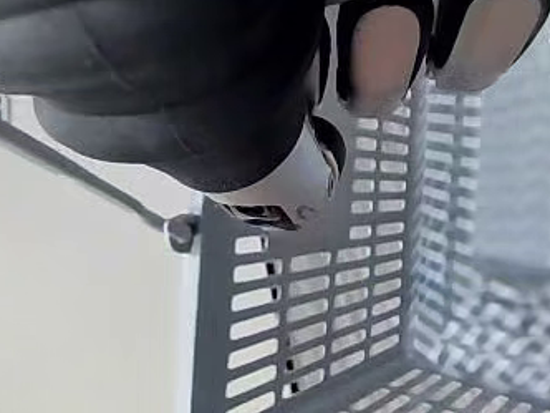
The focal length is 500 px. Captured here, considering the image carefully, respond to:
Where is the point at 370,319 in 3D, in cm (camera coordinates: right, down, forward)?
(6.0, 7.1, 32.2)

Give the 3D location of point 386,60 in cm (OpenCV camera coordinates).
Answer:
(2.0, -2.6, 8.7)

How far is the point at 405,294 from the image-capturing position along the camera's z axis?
0.339m

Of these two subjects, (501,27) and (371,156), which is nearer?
(501,27)

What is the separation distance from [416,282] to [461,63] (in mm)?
267

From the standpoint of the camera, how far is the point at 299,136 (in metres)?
0.082

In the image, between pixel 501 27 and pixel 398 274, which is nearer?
pixel 501 27

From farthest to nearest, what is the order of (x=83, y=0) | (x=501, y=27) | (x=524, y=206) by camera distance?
(x=524, y=206), (x=501, y=27), (x=83, y=0)

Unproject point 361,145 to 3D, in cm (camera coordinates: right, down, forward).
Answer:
(5.6, -4.0, 31.8)

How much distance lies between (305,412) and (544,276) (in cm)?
15.9

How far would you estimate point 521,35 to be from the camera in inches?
3.35

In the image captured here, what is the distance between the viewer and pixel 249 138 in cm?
7.5

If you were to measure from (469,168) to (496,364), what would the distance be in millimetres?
120

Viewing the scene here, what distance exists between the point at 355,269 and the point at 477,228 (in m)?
0.082

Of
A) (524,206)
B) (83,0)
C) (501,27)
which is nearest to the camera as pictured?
(83,0)

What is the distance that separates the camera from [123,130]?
0.231 ft

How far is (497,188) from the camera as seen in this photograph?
0.307m

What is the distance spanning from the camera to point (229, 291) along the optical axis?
10.22 inches

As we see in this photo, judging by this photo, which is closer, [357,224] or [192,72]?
[192,72]

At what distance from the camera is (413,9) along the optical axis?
0.078 m

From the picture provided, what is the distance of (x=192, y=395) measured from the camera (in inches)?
9.79

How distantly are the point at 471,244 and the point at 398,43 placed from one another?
26.4 centimetres

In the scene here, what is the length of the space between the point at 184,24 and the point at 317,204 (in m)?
0.064
